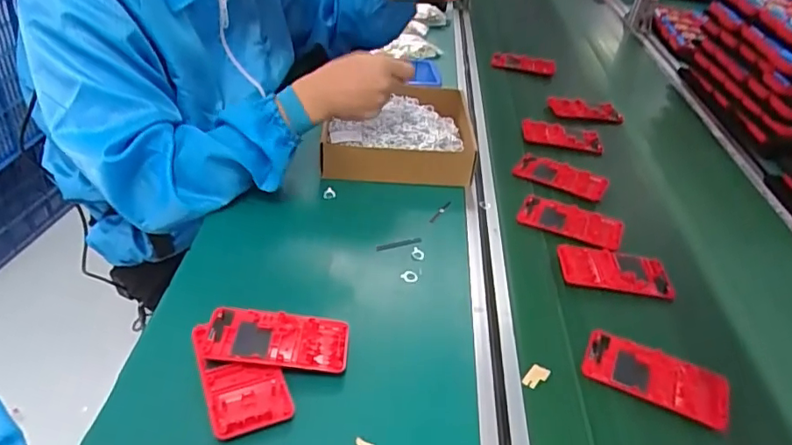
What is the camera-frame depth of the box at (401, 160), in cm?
77.3
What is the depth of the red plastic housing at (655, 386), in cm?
51.0
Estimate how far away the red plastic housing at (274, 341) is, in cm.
48.8
